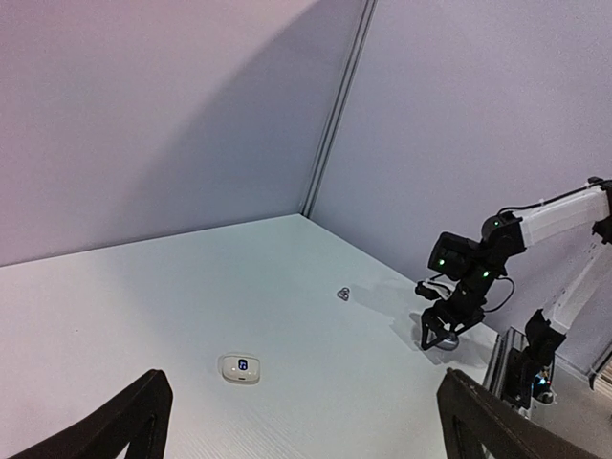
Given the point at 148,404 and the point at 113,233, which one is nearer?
the point at 148,404

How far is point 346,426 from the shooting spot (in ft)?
1.259

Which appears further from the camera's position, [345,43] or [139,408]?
[345,43]

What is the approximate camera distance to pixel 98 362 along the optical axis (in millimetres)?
351

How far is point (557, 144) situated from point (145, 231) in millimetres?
978

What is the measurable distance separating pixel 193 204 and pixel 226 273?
0.196 meters

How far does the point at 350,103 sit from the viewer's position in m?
0.952

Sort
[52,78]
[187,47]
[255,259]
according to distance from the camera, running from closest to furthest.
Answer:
[52,78], [187,47], [255,259]

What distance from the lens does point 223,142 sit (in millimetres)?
710

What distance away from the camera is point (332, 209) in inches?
41.24

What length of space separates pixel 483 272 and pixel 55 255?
2.568 feet

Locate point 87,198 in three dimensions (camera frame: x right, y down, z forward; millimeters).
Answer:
(-401, -48, 512)

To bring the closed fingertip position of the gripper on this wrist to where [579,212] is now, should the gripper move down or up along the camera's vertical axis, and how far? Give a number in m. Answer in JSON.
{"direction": "up", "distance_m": 0.072}

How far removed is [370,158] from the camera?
3.071ft

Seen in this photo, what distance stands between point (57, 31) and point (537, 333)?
97.5 centimetres

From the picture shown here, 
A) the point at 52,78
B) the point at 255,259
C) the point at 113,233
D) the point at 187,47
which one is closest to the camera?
the point at 52,78

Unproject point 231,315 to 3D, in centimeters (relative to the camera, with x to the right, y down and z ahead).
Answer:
(-12.2, 15.5, 53.2)

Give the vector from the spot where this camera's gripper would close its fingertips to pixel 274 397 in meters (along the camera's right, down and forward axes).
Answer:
(-0.039, 0.184, 0.309)

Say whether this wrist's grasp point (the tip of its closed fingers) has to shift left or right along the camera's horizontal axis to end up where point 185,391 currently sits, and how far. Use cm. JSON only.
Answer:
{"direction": "left", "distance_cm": 15.4}

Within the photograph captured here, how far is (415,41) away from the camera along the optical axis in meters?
0.786

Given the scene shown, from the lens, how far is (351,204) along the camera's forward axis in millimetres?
999

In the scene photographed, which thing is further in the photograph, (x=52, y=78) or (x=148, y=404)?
(x=52, y=78)

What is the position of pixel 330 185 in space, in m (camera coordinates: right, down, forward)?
(0.086, -0.123, 1.039)

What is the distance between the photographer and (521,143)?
66.3 cm

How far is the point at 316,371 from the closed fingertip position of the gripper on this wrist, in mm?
416

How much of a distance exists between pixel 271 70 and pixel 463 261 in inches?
23.12

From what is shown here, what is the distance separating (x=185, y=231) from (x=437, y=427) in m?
0.664
